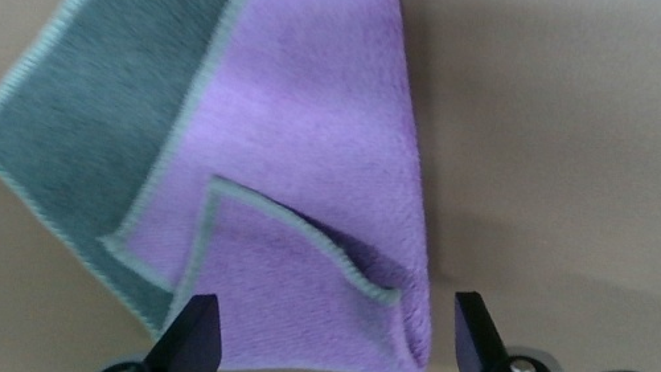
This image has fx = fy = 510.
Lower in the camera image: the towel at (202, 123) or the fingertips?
the fingertips
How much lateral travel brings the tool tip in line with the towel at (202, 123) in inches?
left 2.1
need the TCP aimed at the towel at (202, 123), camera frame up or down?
up
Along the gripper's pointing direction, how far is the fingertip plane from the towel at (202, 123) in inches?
1.7
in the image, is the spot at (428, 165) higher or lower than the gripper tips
higher
